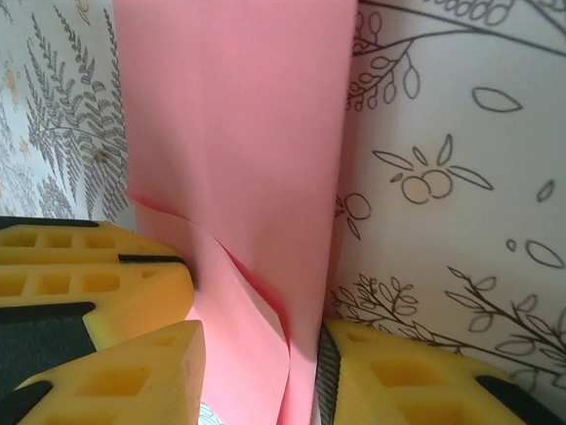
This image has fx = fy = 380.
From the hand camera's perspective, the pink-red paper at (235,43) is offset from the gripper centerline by 66 mm up.
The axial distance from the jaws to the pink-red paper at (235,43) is 20 mm.
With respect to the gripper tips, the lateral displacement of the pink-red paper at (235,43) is 6 mm left.
